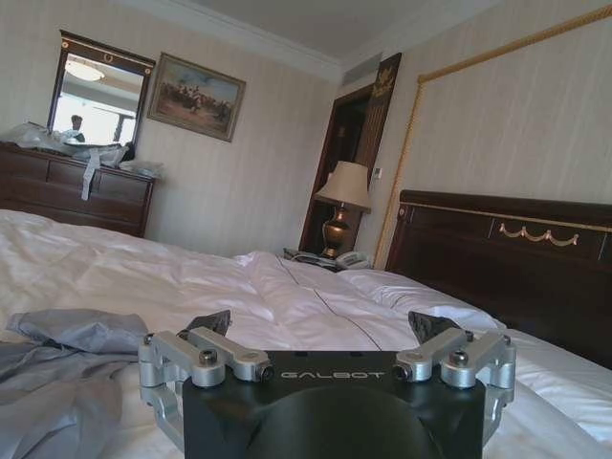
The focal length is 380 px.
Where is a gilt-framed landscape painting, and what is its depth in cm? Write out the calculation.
Pixel: (198, 99)
Edge pixels: (155, 85), (238, 110)
Span in the image = √((238 − 155)² + (110 − 85)²) = 87 px
Physical span ≈ 79.4 cm
Distance from the camera = focal length × physical span ÷ span in the image = 380 × 79.4 ÷ 87 = 346.8 cm
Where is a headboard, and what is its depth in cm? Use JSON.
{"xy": [530, 260], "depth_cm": 152.5}
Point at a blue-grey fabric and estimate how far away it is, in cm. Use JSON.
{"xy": [60, 394], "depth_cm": 40.1}
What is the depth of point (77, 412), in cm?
39.6
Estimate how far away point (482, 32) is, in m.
2.124
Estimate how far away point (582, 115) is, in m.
1.490
